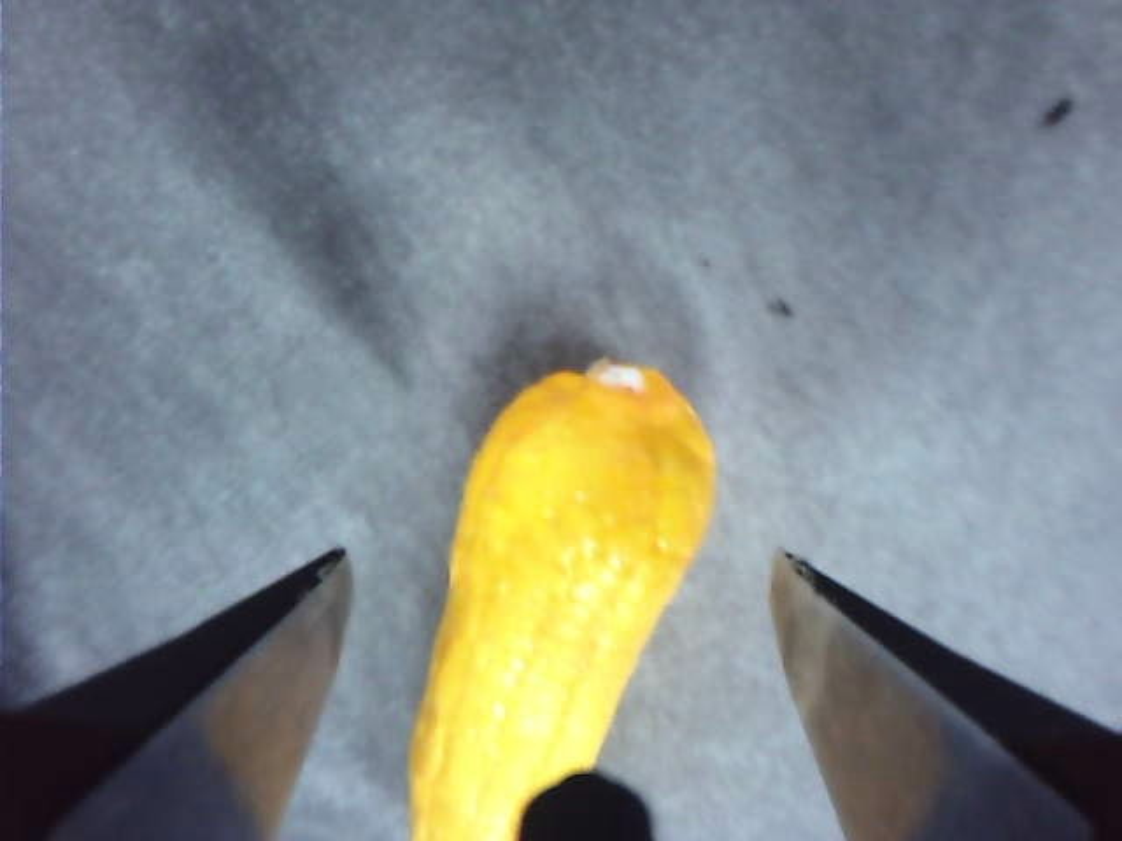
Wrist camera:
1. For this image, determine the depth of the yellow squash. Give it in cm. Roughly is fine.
13
